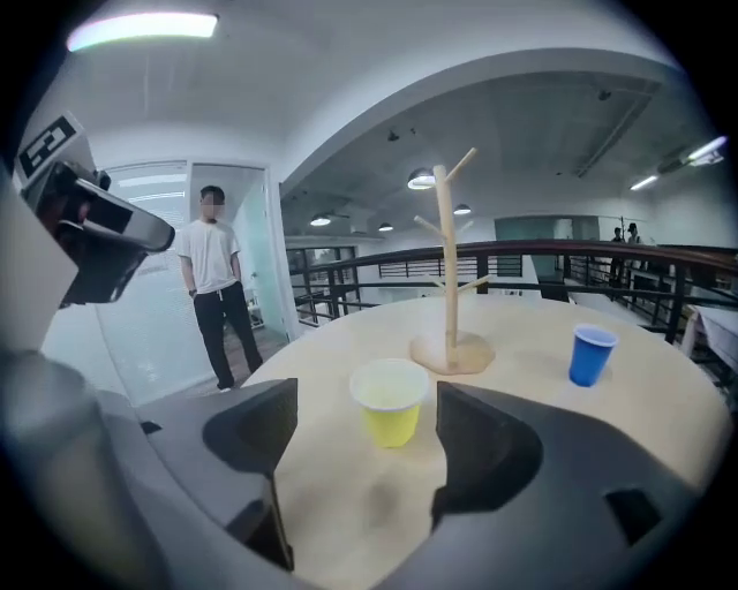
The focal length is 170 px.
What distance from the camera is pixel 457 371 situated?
0.801ft

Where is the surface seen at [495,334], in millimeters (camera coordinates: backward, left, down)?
(-345, -300, 87)

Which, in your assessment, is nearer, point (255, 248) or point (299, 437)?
point (299, 437)

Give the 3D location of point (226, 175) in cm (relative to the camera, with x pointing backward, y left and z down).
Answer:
(-149.1, 164.9, -144.3)

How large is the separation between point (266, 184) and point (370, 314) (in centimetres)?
222.3

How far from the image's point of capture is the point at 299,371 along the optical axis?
1.014ft

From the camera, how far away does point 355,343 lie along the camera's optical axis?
0.407 meters

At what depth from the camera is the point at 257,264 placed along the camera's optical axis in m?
2.318

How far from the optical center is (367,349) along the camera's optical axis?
1.225 feet

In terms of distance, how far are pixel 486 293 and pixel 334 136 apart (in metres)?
1.764

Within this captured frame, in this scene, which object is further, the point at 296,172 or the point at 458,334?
the point at 296,172

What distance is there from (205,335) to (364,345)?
5.528 ft

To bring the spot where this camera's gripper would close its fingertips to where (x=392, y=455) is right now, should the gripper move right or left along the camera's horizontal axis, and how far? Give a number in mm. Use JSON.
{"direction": "right", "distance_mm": 34}

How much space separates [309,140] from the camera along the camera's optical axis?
1444mm

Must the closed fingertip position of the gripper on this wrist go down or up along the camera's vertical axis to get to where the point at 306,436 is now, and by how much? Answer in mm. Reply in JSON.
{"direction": "down", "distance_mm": 111}

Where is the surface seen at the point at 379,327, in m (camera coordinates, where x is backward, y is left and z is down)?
(-0.486, -0.040, 0.087)

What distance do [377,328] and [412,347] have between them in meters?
0.153

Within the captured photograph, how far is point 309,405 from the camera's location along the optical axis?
222mm

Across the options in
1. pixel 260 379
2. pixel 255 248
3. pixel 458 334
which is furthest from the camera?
pixel 255 248

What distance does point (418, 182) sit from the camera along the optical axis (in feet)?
7.895

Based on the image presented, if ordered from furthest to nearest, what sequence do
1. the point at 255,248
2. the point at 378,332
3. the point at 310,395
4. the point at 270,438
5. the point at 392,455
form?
1. the point at 255,248
2. the point at 378,332
3. the point at 310,395
4. the point at 392,455
5. the point at 270,438

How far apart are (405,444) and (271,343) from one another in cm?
273.9

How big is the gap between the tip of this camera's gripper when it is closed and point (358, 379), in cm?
6.2

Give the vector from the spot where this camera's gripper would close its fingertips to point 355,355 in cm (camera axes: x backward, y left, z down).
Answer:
(-24.6, 1.3, 6.9)

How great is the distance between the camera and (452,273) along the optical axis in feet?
0.907

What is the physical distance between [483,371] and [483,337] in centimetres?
13.7

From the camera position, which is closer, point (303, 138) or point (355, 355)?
point (355, 355)
